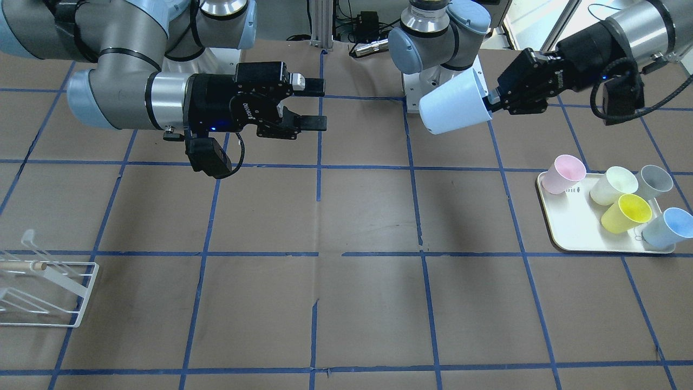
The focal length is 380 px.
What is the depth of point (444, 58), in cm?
94.6
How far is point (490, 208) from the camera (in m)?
0.936
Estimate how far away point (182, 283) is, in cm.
80.6
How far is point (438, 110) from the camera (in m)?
0.515
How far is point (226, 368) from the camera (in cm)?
72.7
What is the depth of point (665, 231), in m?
0.849
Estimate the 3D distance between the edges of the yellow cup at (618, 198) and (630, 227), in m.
0.070
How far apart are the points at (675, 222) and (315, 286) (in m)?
0.843
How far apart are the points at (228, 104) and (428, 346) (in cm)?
60.0
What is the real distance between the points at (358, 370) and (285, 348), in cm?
15.0
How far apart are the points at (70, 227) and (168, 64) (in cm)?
48.1
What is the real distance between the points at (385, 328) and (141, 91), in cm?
60.8
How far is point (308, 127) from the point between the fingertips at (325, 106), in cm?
5.2
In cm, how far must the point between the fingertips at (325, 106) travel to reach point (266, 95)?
7.9
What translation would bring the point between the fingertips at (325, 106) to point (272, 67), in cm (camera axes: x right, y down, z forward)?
-5.8, -2.8, -6.8
